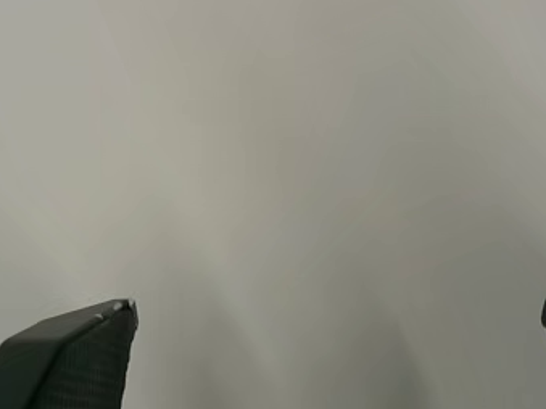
Operator: Between point 47,400 and point 313,263, which is nearer the lens? Reply in plain English.
Robot: Point 47,400 is nearer.
Operator: What distance separates point 356,384 from the camera, in centimeters? No need to be exact. Reply in plain English.
Robot: Around 13 centimeters.
Operator: depth from camera for point 226,287
(in centimeters) No need to be exact. Reply in plain English.
Robot: 14 centimeters, roughly.
Operator: does point 210,396 sit further than 20 centimeters away from the lens
(Y/N)
Robot: N
Operator: Kindly provide the distance between point 356,384 and point 210,396. (in centimeters) No need to be exact. Reply in plain English.
Robot: 3 centimeters or so.
Operator: How much distance lies between point 313,263 and point 47,400, point to point, in centimeters? No need to be exact. Reply in plain English.
Robot: Roughly 8 centimeters in a straight line.
